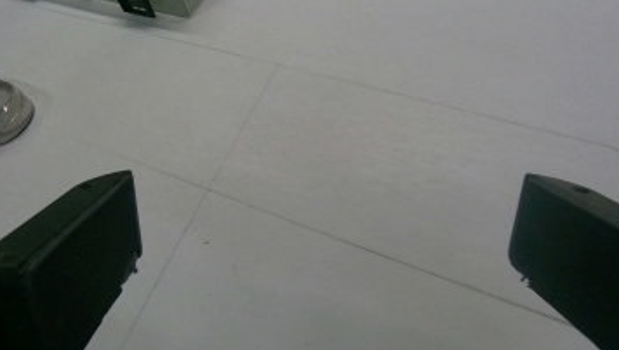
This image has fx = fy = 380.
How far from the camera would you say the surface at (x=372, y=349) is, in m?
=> About 0.164 m from the camera.
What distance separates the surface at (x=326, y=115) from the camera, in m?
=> Somewhere near 0.219 m.
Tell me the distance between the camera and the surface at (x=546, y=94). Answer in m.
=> 0.215 m.
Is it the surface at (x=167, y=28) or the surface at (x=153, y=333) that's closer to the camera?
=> The surface at (x=153, y=333) is the nearer one.
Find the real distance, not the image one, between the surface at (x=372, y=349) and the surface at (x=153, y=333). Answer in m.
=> approx 0.099 m
